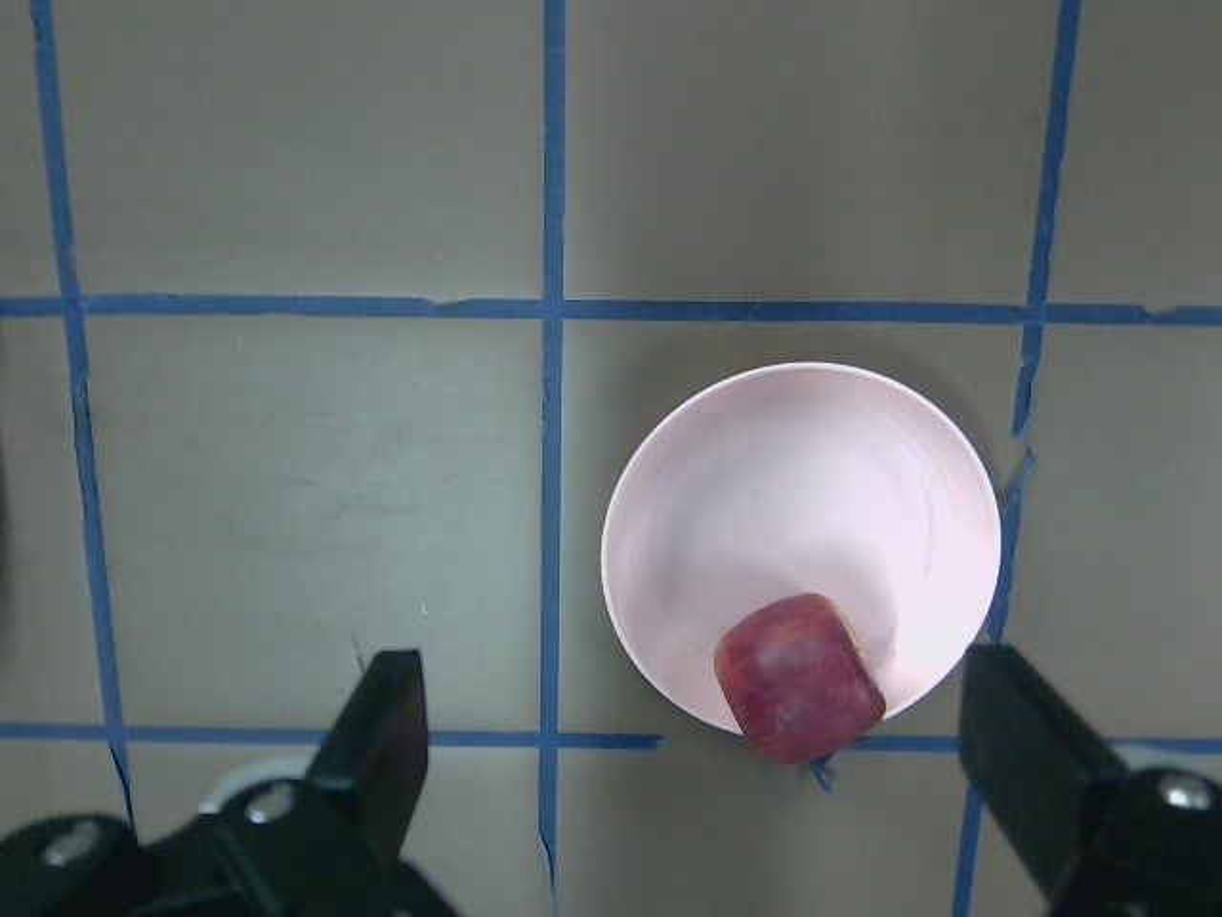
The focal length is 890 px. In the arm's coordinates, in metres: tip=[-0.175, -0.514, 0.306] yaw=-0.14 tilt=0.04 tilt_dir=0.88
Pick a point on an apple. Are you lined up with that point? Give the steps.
Apple: pixel (795, 679)
Where the gripper would land: (652, 436)
Offset right in the picture ~ 0.065 m
Offset up in the picture ~ -0.109 m
Picture right, in the arm's axes = (cos(yaw), sin(yaw)) = (cos(-0.14), sin(-0.14)) = (0.990, -0.140)
Picture up, in the arm's axes = (-sin(yaw), cos(yaw)) = (0.140, 0.990)
Move = offset right * picture right + offset up * picture up = 0.065 * (0.990, -0.140) + (-0.109) * (0.140, 0.990) = (0.049, -0.117) m
Target = tip + move = (-0.175, -0.514) + (0.049, -0.117) = (-0.126, -0.631) m
Length of the move = sqrt(0.049**2 + (-0.117)**2) = 0.127 m
Lined up (within 0.02 m)? 0.127 >= 0.02, so no
